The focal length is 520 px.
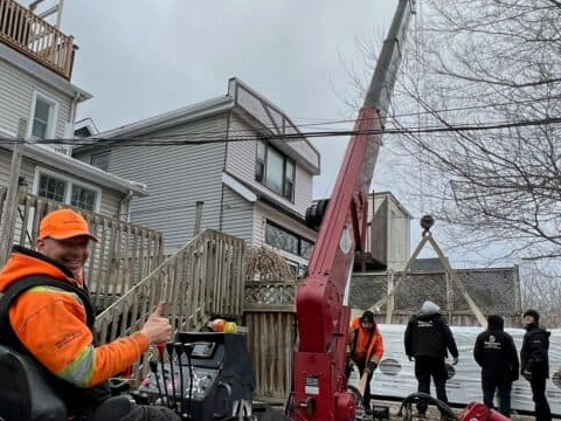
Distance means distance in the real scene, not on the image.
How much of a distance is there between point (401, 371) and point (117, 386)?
773 centimetres

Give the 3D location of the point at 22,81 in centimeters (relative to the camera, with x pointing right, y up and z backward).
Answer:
(-653, 322, -1288)

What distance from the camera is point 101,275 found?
7483 mm

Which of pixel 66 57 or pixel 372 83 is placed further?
pixel 66 57

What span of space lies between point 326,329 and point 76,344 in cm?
251

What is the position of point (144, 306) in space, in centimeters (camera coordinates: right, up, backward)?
(-185, -131, -672)

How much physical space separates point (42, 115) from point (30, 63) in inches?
50.7

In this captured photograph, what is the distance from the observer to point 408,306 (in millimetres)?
15828

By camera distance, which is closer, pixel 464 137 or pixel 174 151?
pixel 464 137

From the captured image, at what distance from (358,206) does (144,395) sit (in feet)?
10.2

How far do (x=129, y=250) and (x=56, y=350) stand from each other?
6.31 metres

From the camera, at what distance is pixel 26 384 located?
6.38ft

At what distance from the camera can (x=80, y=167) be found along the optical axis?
1152 cm

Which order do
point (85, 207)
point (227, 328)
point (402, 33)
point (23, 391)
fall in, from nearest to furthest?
point (23, 391) → point (227, 328) → point (402, 33) → point (85, 207)

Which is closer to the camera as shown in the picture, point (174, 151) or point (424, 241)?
point (424, 241)

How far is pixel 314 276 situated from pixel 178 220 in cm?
1297

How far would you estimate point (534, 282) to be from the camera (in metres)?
25.6

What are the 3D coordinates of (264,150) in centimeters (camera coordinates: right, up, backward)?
(-63, 206, -1860)

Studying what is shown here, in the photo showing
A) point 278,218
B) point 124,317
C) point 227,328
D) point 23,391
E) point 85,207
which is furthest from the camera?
point 278,218

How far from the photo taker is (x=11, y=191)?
7.07m

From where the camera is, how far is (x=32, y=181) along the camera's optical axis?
11.0 meters

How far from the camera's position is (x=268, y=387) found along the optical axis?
28.0 feet

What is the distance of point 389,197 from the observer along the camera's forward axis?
25.1 metres
